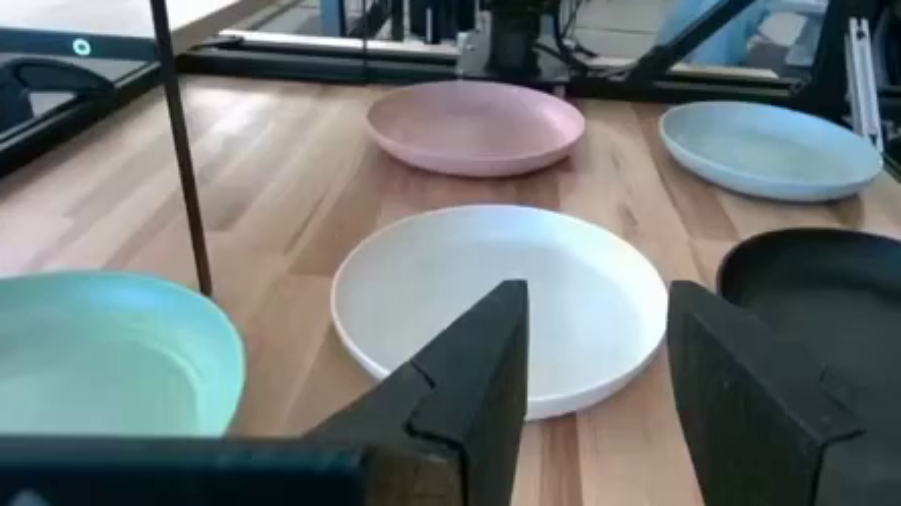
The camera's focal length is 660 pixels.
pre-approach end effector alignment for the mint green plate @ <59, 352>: 0.251 m to the left / 0.126 m down
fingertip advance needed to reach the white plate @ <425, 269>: 0.277 m
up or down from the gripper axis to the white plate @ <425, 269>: down
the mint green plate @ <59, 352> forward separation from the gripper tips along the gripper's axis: 0.177 m
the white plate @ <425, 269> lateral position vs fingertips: 0.089 m to the left
